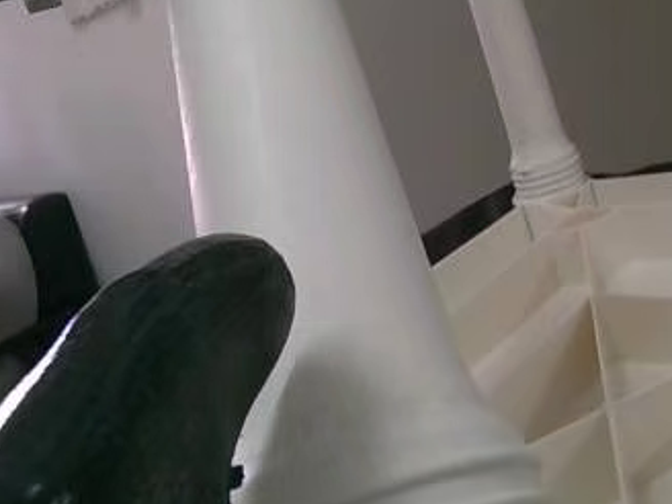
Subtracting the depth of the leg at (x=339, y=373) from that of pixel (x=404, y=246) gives 21 millimetres.
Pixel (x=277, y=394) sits 105 millimetres from the camera.
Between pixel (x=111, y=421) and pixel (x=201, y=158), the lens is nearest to pixel (x=111, y=421).
